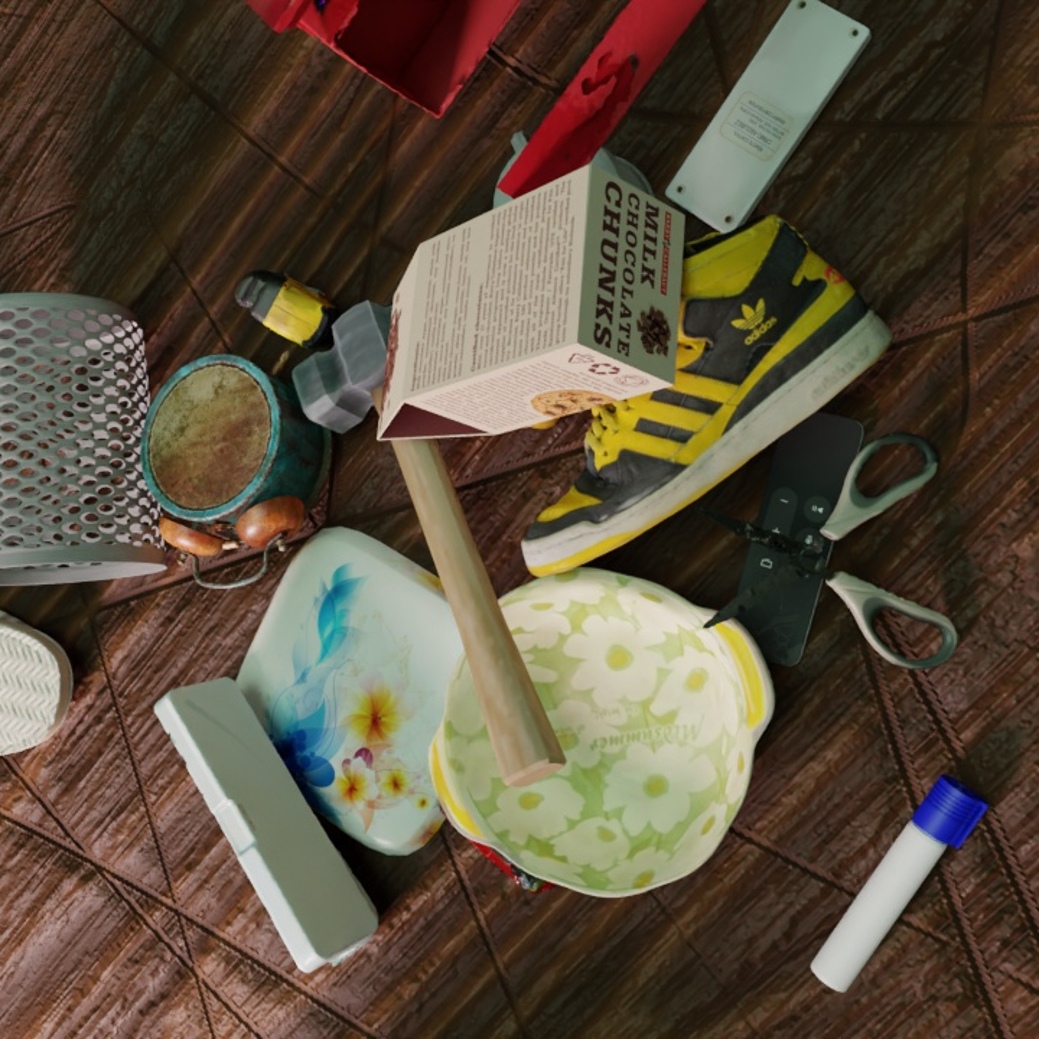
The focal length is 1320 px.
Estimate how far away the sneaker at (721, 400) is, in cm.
74.0
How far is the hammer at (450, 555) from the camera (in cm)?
79.9
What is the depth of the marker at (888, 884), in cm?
73.2
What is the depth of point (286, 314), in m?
0.868
